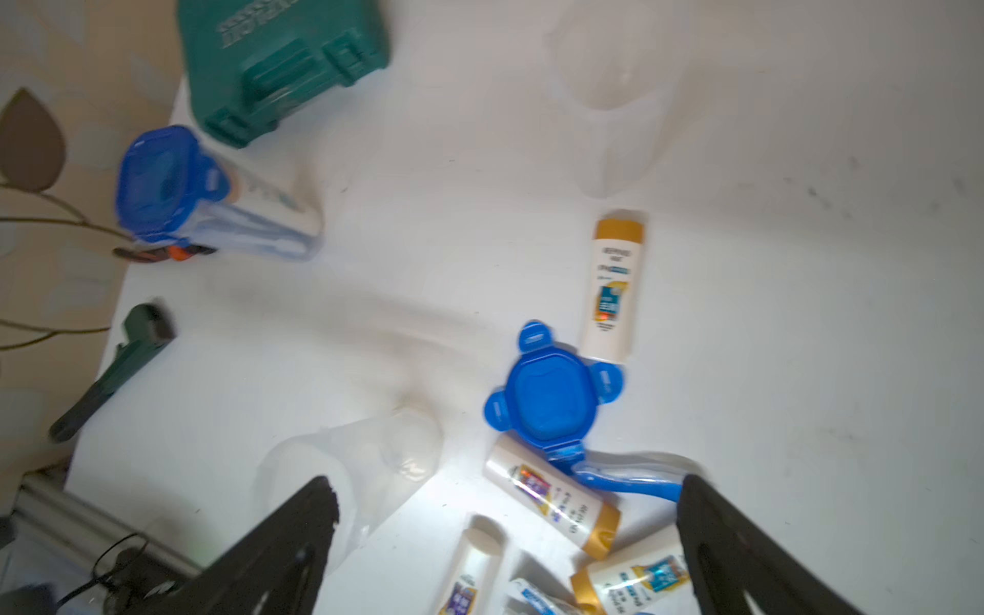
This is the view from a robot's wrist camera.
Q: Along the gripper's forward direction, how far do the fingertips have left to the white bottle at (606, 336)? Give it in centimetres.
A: Along the tool axis, the white bottle at (606, 336) sits beyond the tool tip by 20.6 cm.
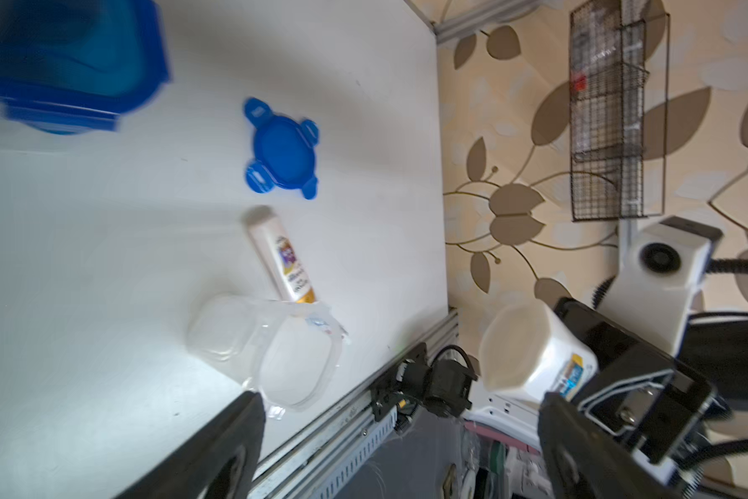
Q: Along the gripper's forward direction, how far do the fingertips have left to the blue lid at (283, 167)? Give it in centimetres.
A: Along the tool axis, the blue lid at (283, 167) sits beyond the tool tip by 29.7 cm.
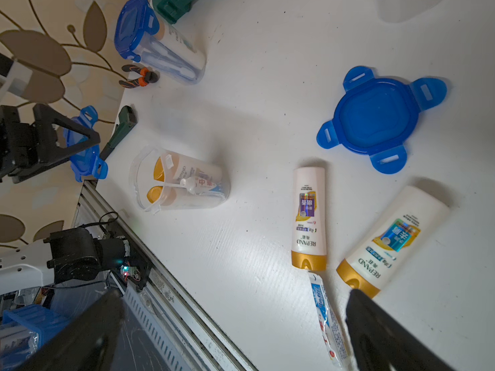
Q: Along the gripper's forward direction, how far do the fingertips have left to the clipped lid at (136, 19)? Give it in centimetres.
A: Along the tool axis, the clipped lid at (136, 19) sits beyond the tool tip by 33.8 cm.
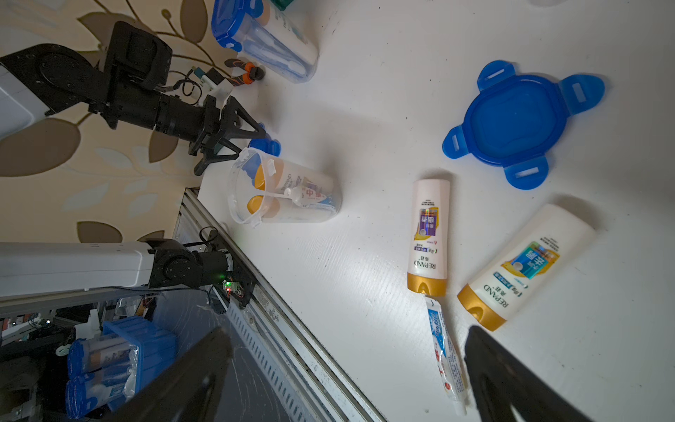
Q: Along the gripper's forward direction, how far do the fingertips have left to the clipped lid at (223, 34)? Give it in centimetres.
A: Along the tool axis, the clipped lid at (223, 34) sits beyond the tool tip by 31.5 cm.
